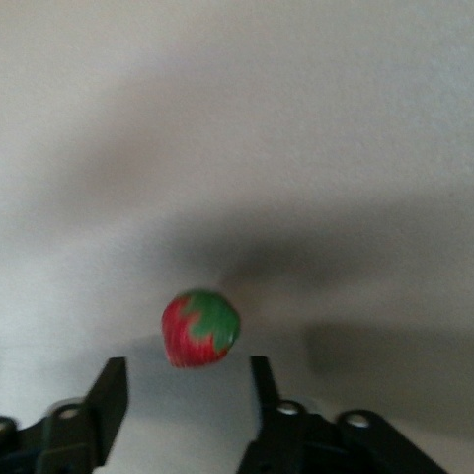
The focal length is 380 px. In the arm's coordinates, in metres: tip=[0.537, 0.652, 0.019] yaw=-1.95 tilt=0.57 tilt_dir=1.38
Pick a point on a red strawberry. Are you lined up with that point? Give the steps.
Red strawberry: pixel (201, 323)
Going straight down, the gripper lands at: (214, 355)
Error right in the image ≈ 0.008 m (as if seen from straight overhead; perspective puts the point's pixel left of the landing spot)
Error up in the image ≈ 0.028 m
Image right, in the arm's axes = (cos(yaw), sin(yaw)) = (cos(-1.95), sin(-1.95)) = (-0.370, -0.929)
Image up, in the arm's axes = (-sin(yaw), cos(yaw)) = (0.929, -0.370)
Move = error right × image right + error up × image up = 0.008 × (-0.370, -0.929) + 0.028 × (0.929, -0.370) = (0.023, -0.018) m
New position = tip + move = (0.537, 0.652) + (0.023, -0.018) = (0.560, 0.634) m
Distance to move = √(0.023² + (-0.018)²) = 0.029 m
Lined up (within 0.02 m)? 0.029 ≥ 0.02, so no
